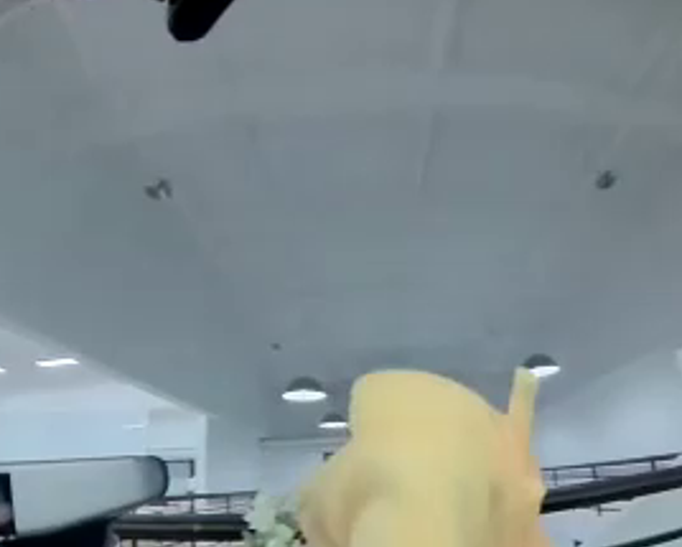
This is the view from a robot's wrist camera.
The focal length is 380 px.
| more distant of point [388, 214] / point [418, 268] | point [418, 268] |
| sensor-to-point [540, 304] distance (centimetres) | 503 |
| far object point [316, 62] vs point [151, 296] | point [151, 296] |
